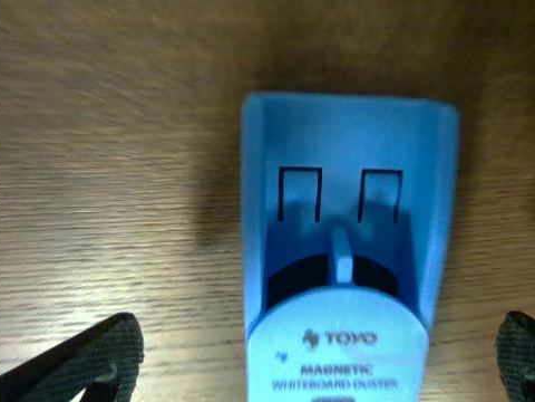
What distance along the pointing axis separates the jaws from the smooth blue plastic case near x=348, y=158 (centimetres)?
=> 2 centimetres
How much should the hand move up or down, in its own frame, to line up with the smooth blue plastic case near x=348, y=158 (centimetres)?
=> up: 4 centimetres
